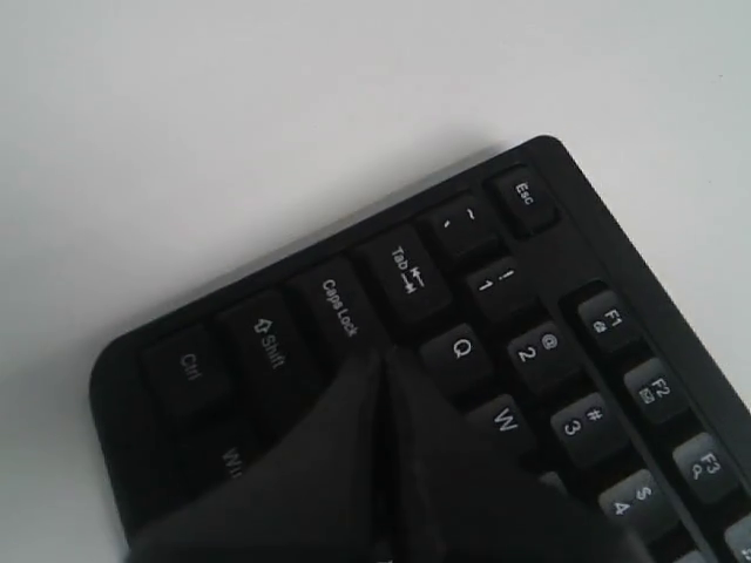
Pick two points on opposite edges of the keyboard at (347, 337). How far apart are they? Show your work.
Actual span ≈ 14.1 cm
Endpoints: (135, 329), (707, 353)
Span in the image = √((707 − 135)² + (353 − 329)²) = 573 px
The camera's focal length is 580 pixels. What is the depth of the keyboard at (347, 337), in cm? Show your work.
Depth = focal length × actual span / span in the image = 580 × 14.1 / 573 = 14.3 cm
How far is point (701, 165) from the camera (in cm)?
18.5
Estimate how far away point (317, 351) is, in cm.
14.0
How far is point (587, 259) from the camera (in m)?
0.150
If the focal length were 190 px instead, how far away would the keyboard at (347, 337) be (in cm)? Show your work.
Depth = focal length × actual span / span in the image = 190 × 14.1 / 573 = 4.7 cm
